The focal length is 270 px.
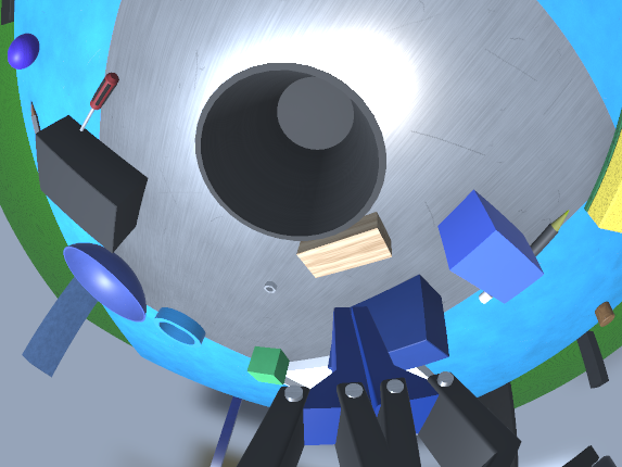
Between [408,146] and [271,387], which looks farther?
[271,387]

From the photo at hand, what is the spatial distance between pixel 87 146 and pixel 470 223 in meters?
0.352

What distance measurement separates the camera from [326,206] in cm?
13.8

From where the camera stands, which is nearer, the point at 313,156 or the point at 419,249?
the point at 313,156

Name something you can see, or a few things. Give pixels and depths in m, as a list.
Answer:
- screwdriver (102, 95): 0.161 m
- marker (537, 244): 0.187 m
- cup (291, 151): 0.175 m
- nut (270, 287): 0.292 m
- block (347, 248): 0.214 m
- box (89, 181): 0.182 m

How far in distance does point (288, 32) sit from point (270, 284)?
0.244 meters

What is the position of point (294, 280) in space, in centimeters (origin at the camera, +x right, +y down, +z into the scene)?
(-1.8, 5.1, 28.8)

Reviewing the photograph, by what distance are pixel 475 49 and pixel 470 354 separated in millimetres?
415

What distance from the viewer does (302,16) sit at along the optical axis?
12.7 cm

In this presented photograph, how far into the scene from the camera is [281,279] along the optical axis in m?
0.291

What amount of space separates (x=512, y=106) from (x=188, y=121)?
0.798ft

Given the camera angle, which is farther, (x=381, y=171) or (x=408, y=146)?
(x=408, y=146)

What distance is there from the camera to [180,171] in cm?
21.9

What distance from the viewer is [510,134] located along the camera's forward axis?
0.145 m

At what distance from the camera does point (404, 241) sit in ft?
0.743

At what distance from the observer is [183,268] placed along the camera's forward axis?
0.317 m

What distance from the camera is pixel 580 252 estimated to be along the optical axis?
189 mm

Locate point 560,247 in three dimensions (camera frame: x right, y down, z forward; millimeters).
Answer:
(260, 15, 192)
